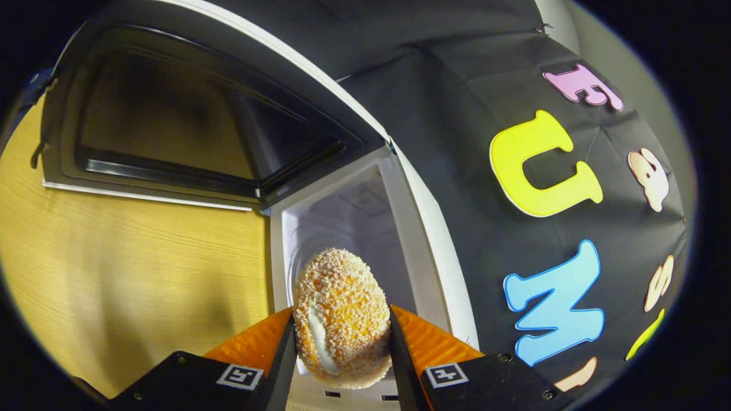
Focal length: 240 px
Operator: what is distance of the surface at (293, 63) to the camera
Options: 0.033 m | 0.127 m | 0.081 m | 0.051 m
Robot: 0.127 m
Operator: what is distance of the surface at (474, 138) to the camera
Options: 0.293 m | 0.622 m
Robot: 0.622 m
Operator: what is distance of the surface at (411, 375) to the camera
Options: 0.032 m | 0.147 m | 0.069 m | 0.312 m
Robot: 0.069 m
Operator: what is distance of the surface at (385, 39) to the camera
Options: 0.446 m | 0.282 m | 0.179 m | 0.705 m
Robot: 0.705 m
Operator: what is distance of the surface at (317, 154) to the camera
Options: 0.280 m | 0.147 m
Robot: 0.280 m
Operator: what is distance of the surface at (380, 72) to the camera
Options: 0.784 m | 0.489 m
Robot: 0.784 m
